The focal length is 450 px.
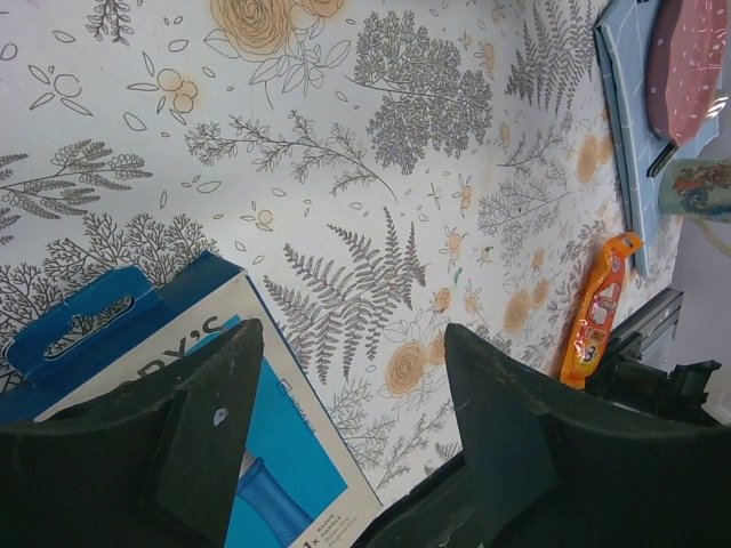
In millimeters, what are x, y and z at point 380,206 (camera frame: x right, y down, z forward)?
(15, -44, 271)

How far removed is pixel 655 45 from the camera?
0.46 metres

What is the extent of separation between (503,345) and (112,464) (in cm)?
38.7

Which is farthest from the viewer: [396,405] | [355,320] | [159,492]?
[396,405]

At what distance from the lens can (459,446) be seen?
1.303ft

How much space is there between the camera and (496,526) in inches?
3.86

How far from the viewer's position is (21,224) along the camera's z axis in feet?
0.52

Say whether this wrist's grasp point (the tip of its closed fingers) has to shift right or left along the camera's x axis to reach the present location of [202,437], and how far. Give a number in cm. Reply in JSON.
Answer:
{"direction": "left", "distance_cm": 3.1}

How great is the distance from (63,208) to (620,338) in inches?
26.67

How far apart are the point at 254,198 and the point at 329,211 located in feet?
0.15

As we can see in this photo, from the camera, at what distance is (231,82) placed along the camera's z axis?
0.20 meters

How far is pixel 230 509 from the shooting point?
116 mm

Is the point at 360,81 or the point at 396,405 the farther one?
the point at 396,405

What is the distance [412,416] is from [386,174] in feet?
0.60

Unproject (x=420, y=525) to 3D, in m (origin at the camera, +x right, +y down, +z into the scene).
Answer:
(0.056, 0.216, 0.387)

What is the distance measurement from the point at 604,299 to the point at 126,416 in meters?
0.52

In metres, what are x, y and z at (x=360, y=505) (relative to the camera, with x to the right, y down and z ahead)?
(0.002, 0.133, 0.261)

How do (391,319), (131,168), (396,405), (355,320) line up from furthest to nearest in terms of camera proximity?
(396,405) → (391,319) → (355,320) → (131,168)

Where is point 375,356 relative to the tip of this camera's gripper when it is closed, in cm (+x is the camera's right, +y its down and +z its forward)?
(1.4, 3.4, 14.8)

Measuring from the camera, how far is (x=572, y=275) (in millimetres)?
474

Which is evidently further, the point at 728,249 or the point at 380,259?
the point at 728,249

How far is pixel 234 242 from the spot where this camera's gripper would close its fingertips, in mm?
93

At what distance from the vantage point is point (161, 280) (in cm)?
19.6

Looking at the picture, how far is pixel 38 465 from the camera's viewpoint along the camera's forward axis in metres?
0.05

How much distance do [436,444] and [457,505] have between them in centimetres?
9.7

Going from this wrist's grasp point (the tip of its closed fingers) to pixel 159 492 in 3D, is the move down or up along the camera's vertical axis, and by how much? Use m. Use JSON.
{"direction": "down", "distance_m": 0.018}

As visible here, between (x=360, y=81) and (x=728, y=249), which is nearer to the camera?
(x=360, y=81)
